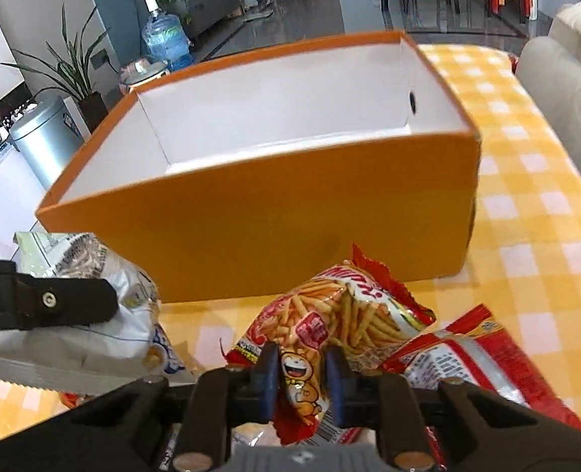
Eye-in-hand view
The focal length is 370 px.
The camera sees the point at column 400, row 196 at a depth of 20.3 cm.
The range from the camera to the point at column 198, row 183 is 20.4 cm.
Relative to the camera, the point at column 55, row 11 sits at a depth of 152.1 cm.
